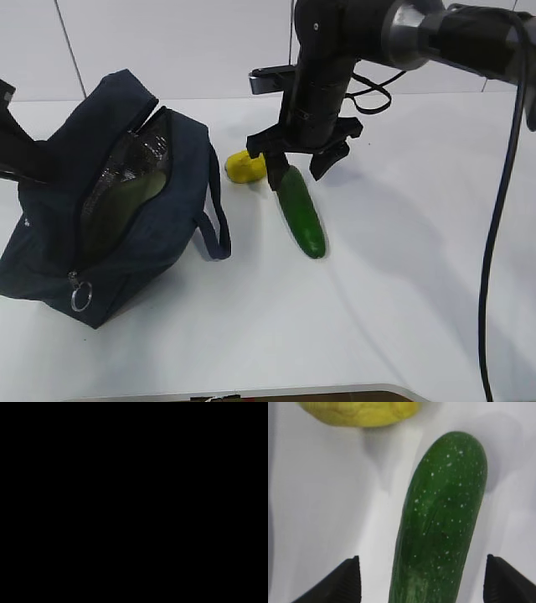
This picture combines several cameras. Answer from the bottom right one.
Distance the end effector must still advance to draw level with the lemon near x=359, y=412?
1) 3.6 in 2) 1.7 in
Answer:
2
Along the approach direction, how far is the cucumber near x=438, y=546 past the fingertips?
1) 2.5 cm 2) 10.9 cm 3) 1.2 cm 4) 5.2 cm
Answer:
1
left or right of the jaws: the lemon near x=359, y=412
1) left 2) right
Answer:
1
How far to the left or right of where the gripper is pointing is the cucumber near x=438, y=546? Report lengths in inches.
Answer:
Right by 0.4 in.
